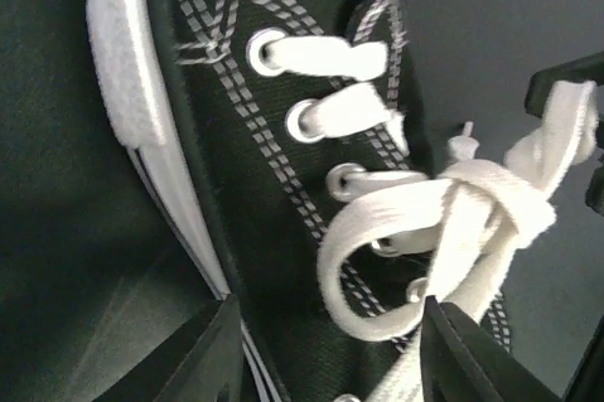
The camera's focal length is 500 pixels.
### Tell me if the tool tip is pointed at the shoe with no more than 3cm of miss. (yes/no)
No.

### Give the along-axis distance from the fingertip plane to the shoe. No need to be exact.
3cm.

